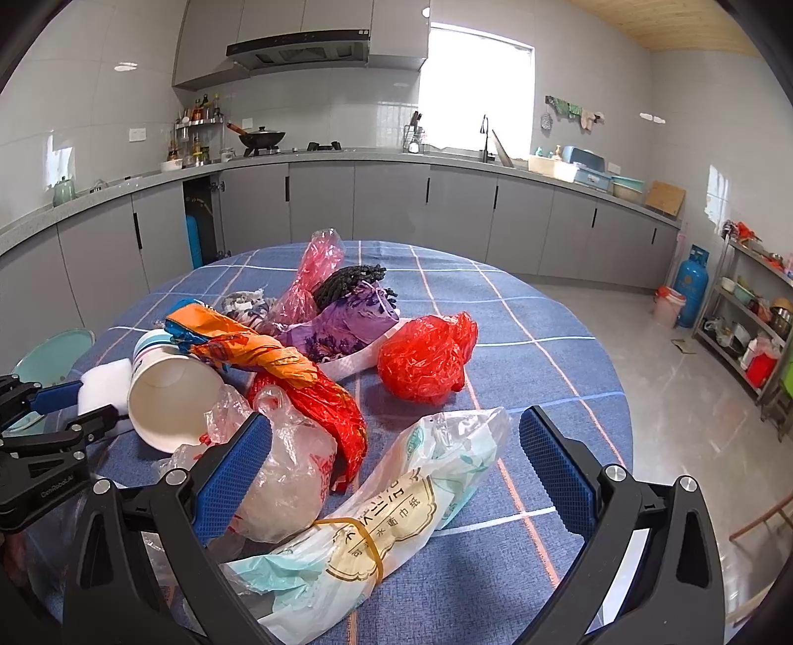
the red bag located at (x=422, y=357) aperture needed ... 6.3 cm
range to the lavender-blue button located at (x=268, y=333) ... Not visible
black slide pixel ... No black slide in view
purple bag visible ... Yes
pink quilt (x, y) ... No pink quilt visible
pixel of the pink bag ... (x=317, y=268)
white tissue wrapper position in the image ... (x=377, y=521)
